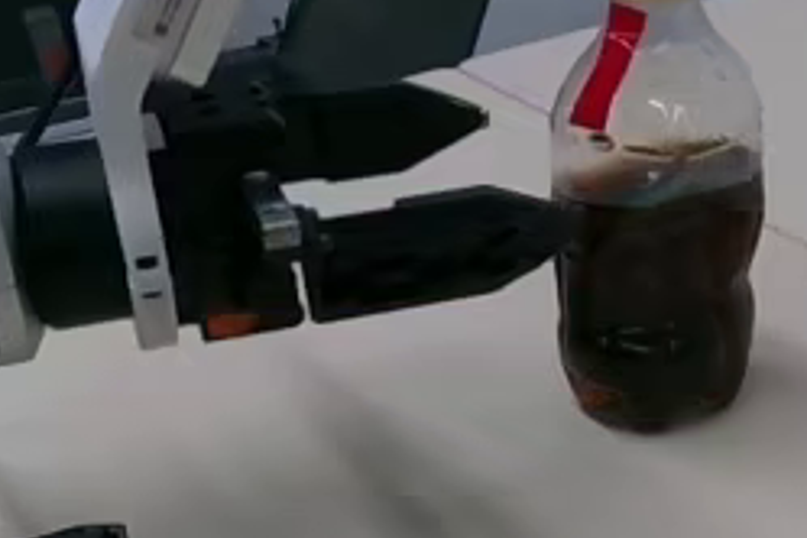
Operator: Quick one: the drink narrower than 110 mm? Return a boolean.
Robot: true
Operator: I need the image direction: is the bottle up or down from the drink in this shot?
Robot: up
Operator: In the image, going from the drink to the red label strip, is the direction up or down?
Robot: up
